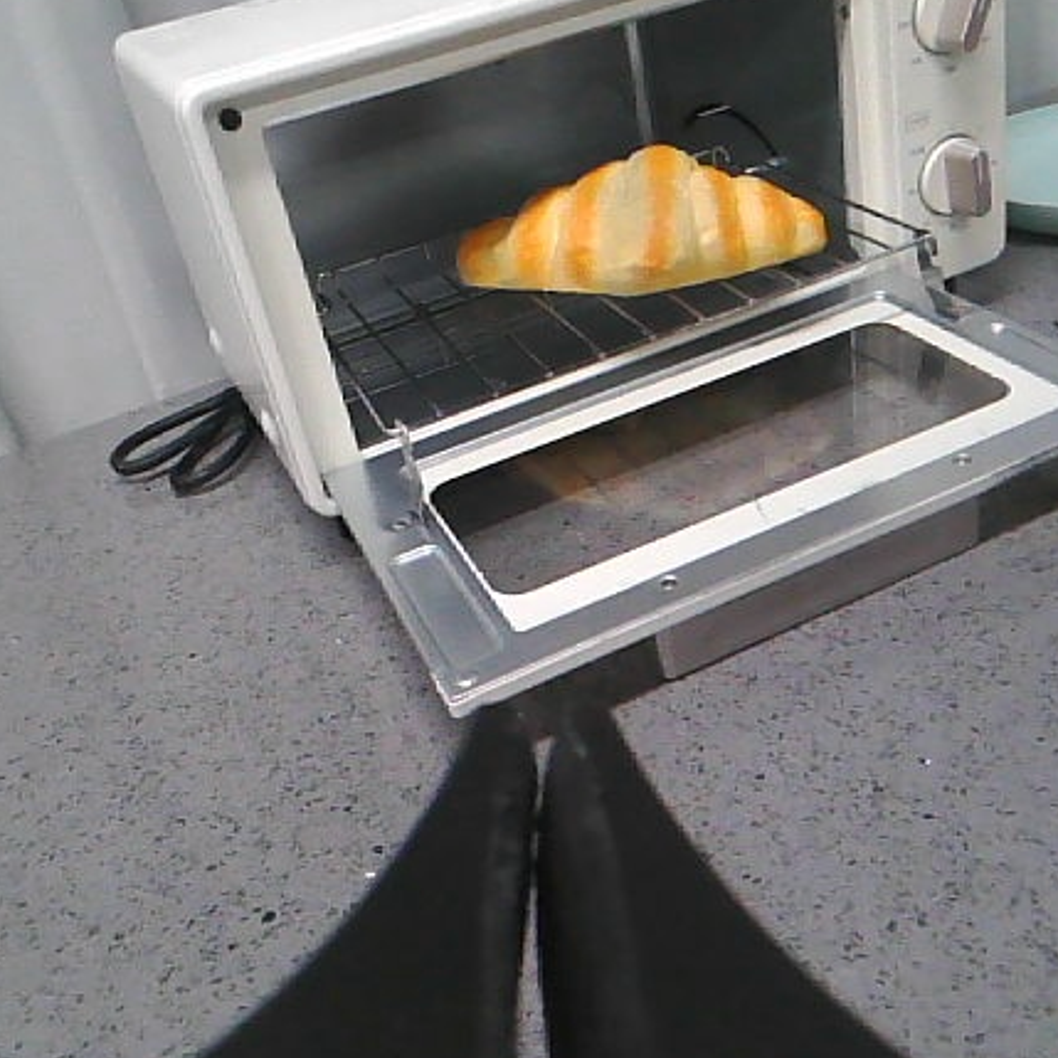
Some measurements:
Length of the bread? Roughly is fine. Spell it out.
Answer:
fourteen centimetres
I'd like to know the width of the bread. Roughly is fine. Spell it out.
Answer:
six centimetres
